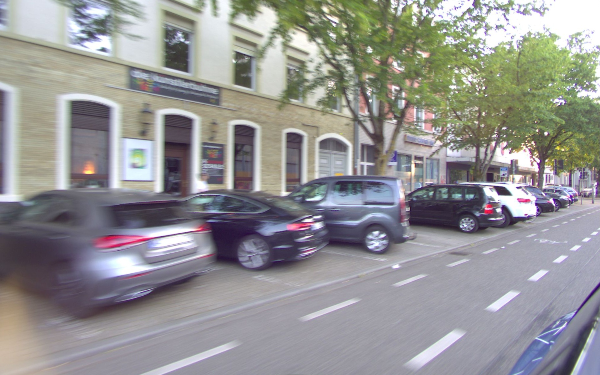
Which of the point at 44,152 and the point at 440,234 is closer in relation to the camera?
the point at 44,152

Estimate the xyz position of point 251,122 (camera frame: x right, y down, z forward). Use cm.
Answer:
(-171, -226, 1192)

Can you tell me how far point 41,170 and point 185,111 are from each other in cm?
418

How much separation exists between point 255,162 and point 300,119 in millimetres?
2904

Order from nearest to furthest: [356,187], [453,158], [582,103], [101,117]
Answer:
[356,187], [101,117], [582,103], [453,158]

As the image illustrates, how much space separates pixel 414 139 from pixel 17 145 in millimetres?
18646

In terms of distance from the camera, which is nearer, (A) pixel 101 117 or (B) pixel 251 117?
(A) pixel 101 117

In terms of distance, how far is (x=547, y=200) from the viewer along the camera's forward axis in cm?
1680

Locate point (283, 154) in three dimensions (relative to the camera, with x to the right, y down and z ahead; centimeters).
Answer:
(-61, -147, 1587)

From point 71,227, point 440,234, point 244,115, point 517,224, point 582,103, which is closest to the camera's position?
point 71,227

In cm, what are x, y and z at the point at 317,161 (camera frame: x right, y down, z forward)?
(97, -98, 1426)

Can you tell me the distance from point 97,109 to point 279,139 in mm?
6380

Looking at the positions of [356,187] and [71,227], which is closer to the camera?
[71,227]

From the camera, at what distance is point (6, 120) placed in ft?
25.0

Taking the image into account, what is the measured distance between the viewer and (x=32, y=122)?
775 centimetres

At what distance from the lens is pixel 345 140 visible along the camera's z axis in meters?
15.5

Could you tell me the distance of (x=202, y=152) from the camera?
10.7 meters

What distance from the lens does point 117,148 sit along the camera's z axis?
8995mm

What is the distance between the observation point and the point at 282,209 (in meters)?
5.63

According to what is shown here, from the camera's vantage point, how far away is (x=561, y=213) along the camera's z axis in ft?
57.7

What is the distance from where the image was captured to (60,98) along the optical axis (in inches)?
321

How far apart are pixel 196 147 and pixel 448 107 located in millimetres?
13115

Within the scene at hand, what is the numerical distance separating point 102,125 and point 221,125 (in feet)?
12.1
